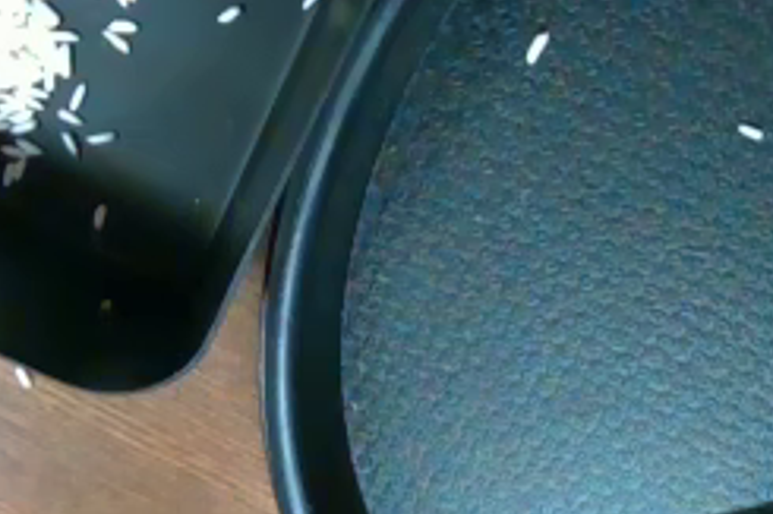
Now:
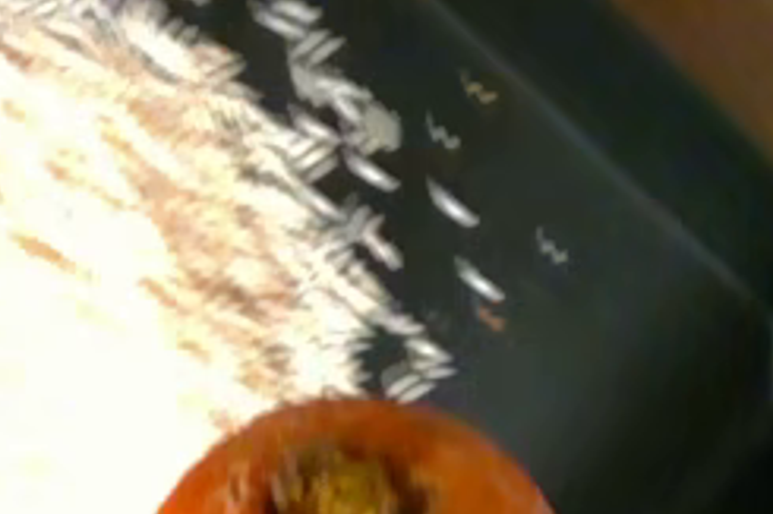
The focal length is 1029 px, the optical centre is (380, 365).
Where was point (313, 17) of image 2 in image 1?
out of view
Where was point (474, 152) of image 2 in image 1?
out of view
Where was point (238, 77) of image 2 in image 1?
out of view
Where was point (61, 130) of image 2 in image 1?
out of view
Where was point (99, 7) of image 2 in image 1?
out of view
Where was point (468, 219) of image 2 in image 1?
out of view
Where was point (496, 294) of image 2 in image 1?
out of view
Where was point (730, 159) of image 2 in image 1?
out of view
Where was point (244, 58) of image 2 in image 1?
out of view
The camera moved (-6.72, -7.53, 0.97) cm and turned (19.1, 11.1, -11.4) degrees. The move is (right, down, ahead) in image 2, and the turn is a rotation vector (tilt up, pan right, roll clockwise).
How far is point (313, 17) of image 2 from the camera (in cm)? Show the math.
In image 1: out of view, so can't triangulate
Depth by eye: about 18.0 cm
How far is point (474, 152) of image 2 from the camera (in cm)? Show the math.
In image 1: out of view, so can't triangulate
Depth by eye: about 18.4 cm
